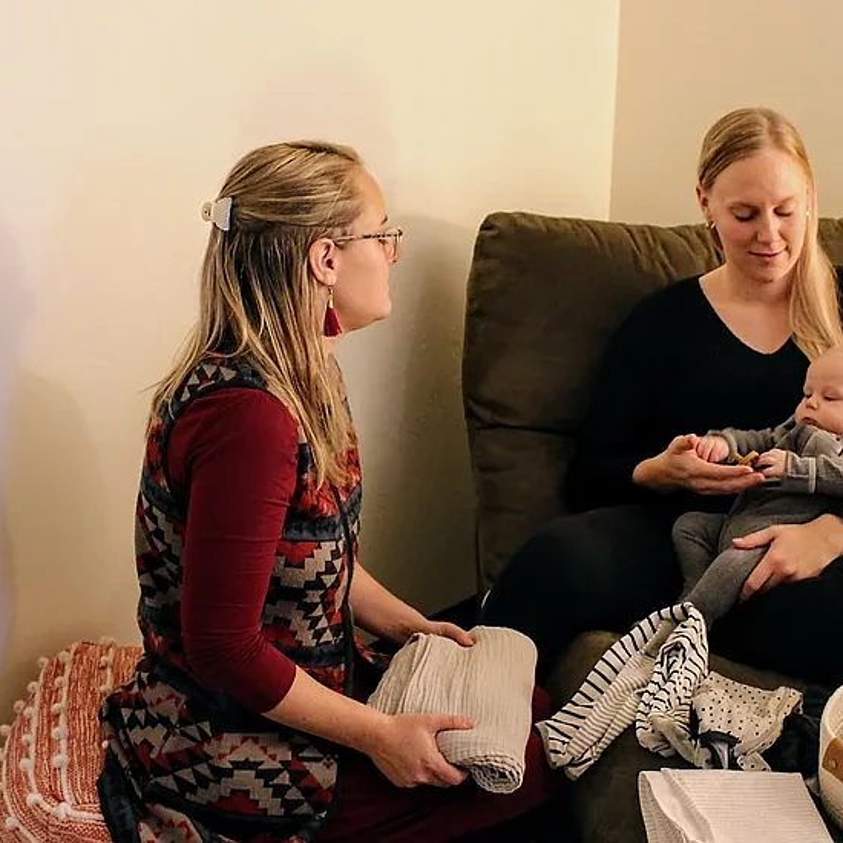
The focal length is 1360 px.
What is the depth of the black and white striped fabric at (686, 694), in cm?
159.8
